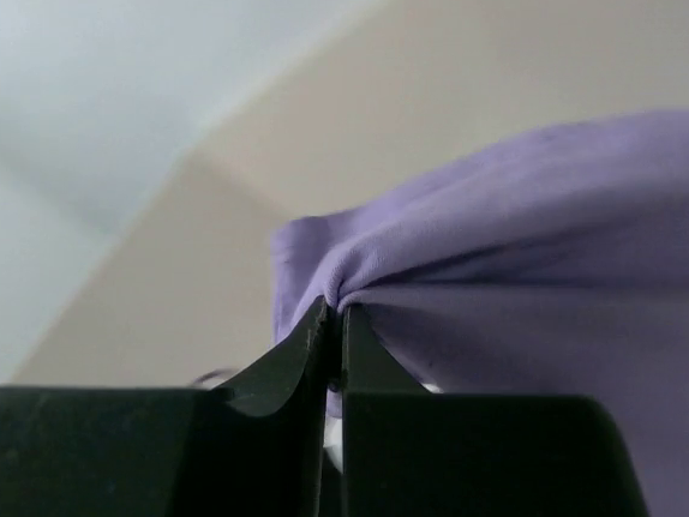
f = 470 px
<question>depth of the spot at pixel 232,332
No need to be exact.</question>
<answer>about 92 cm</answer>
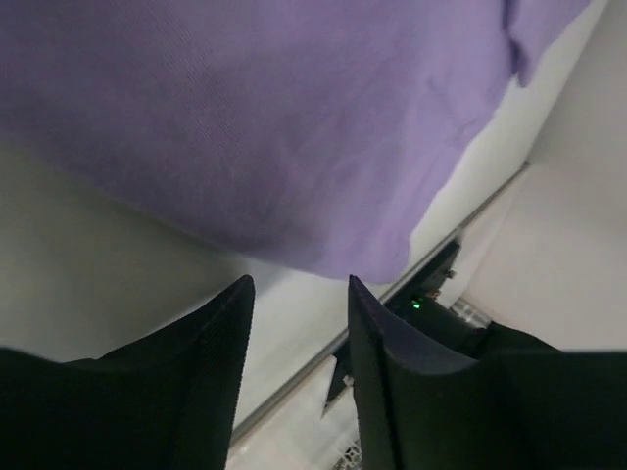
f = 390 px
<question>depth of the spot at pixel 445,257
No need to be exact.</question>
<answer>about 38 cm</answer>
